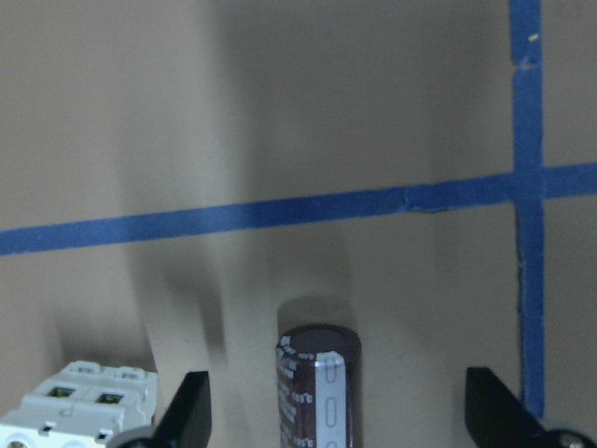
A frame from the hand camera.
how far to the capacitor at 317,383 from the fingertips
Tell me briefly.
The separation between the fingertips and the capacitor at 317,383 measures 0.022m.

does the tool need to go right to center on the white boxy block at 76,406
no

